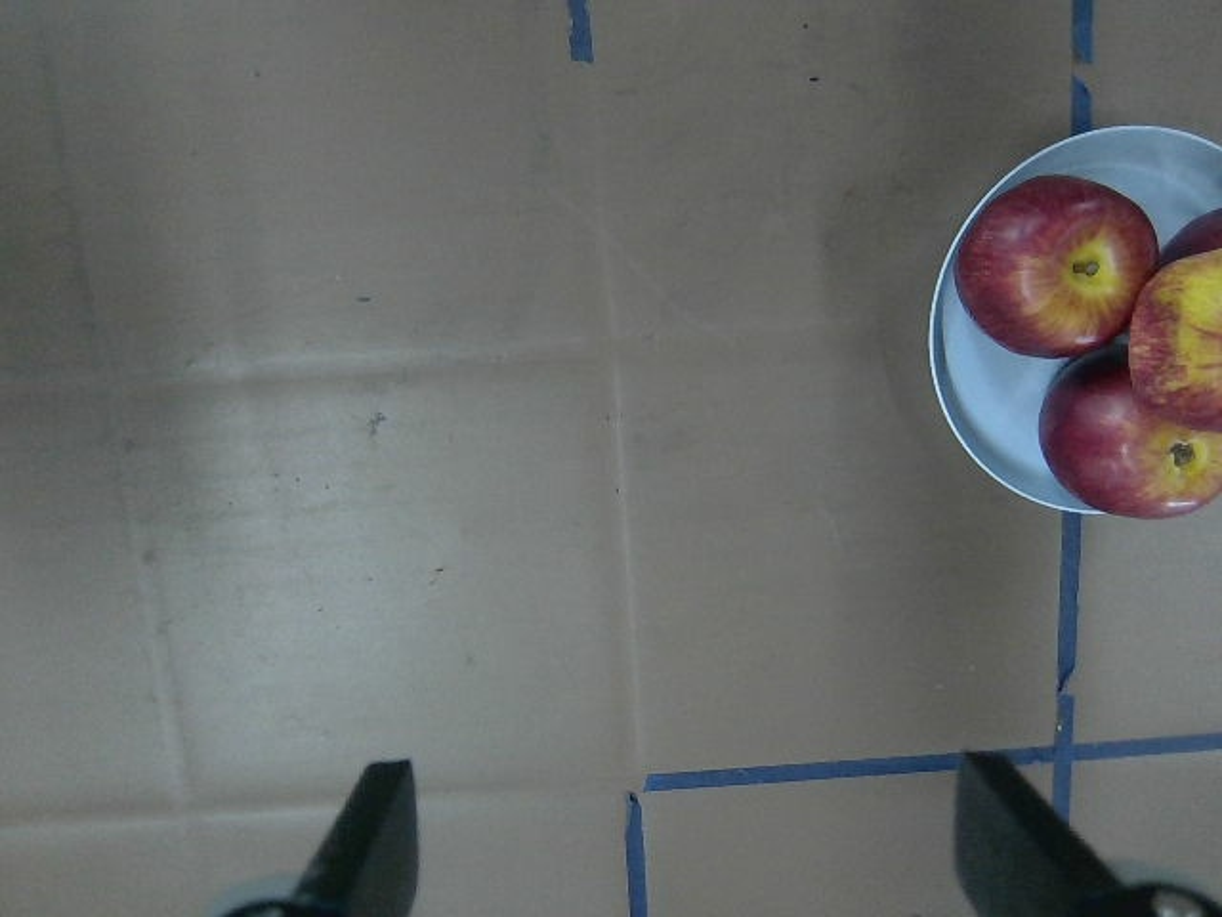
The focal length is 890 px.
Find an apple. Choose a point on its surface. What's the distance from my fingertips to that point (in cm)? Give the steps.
Where the fingertips would meet: pixel (680, 781), depth: about 16.0 cm
Apple: pixel (1058, 253), depth: about 36.5 cm
Forward = object depth - fingertip depth = 36.5 - 16.0 = 20.5 cm
Right of the fingertips: about 17.1 cm
Down from the fingertips: about -14.4 cm
Distance = sqrt(forward^2 + right^2 + down^2) = sqrt(20.5^2 + 17.1^2 + (-14.4)^2) = 30.3 cm
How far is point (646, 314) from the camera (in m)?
0.44
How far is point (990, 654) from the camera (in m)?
0.47
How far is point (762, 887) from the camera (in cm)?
49.9
